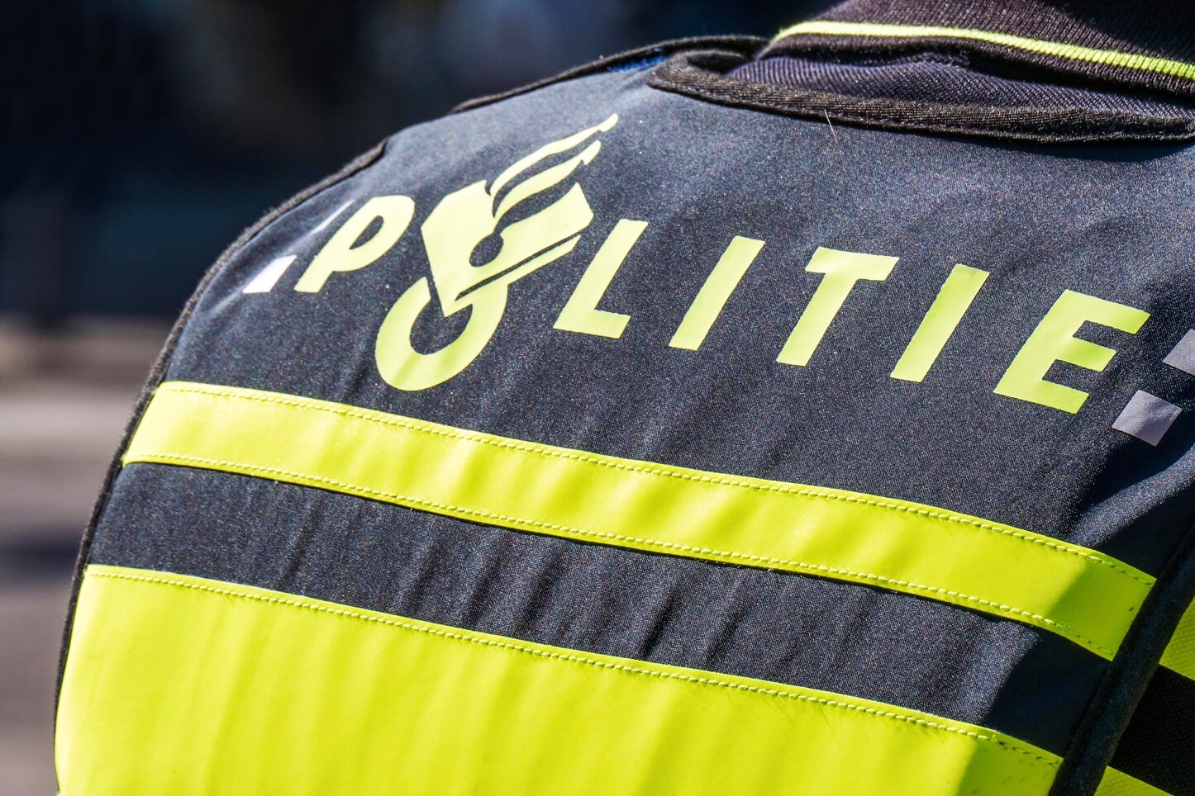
Estimate the camera's range to the reflective tape at (649, 509).
a: 22.7 cm b: 44.0 cm c: 85.3 cm d: 11.7 cm
c
From where the camera stands, is the spot at pixel (447, 289) or the spot at pixel (1093, 708) closer?
a: the spot at pixel (1093, 708) b: the spot at pixel (447, 289)
a
between the spot at pixel (483, 181) and the spot at pixel (1000, 651) which is further from camera
a: the spot at pixel (483, 181) b: the spot at pixel (1000, 651)
a
